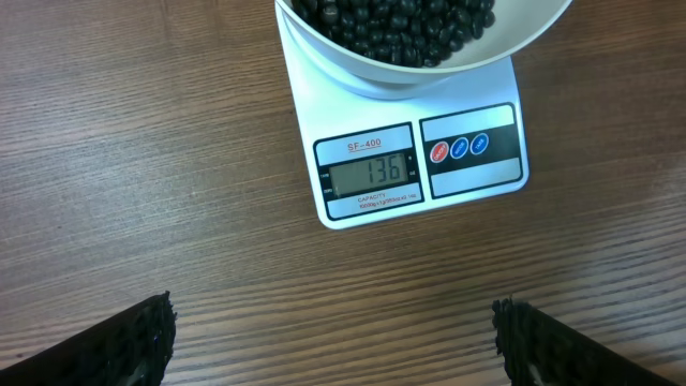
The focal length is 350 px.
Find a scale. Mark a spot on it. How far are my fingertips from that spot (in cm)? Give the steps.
Where the fingertips would meet: pixel (340, 317), depth ~ 9.5 cm
Scale: pixel (415, 148), depth ~ 23.6 cm
Forward = object depth - fingertip depth = 23.6 - 9.5 = 14.1 cm
Right of the fingertips ~ 4.9 cm
Down from the fingertips ~ -6.4 cm
Total distance = sqrt(forward**2 + right**2 + down**2) = sqrt(14.1**2 + 4.9**2 + (-6.4)**2) = 16.2 cm
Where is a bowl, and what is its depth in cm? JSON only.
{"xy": [525, 16], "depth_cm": 18.0}
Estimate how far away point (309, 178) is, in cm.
25.2
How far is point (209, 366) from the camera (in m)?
0.248
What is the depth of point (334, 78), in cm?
22.0
